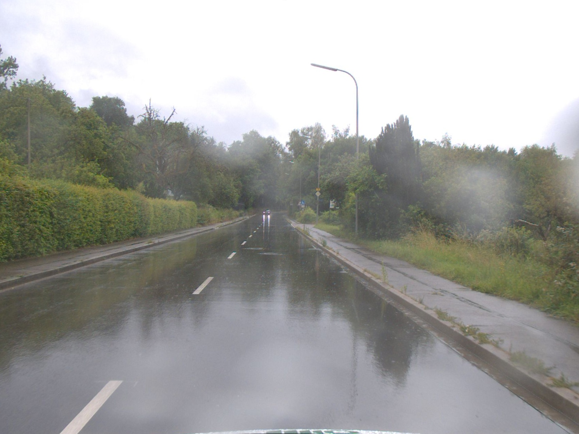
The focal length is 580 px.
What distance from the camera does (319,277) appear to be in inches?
2336

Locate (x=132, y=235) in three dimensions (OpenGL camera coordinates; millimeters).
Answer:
(-8070, -901, -29948)

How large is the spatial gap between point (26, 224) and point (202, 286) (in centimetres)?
708

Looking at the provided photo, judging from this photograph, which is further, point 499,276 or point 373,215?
point 373,215

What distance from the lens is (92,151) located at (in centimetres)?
5903

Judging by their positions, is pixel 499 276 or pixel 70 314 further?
pixel 70 314

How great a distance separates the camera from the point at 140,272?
30275 mm

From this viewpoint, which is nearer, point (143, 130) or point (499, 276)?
point (499, 276)

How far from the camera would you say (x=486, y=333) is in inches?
271

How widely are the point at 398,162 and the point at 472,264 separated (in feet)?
35.4

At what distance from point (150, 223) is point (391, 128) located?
48.0 feet

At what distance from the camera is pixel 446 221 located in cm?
2594

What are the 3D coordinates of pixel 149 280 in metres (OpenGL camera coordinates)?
(-7.83, -3.36, -32.61)

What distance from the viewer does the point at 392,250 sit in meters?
20.7

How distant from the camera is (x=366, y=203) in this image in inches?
1098

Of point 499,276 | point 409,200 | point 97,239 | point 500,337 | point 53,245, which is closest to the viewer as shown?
point 500,337

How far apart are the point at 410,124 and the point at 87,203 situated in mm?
14484

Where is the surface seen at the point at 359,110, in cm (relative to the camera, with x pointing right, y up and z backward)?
(361, 527, -3028)

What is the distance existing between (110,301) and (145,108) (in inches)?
1488

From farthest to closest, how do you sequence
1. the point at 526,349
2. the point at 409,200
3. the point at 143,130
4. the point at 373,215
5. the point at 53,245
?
the point at 143,130 → the point at 373,215 → the point at 409,200 → the point at 53,245 → the point at 526,349

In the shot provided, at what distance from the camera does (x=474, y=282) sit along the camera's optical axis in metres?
12.4

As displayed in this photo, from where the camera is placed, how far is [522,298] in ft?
33.0

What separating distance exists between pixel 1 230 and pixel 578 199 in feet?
43.1
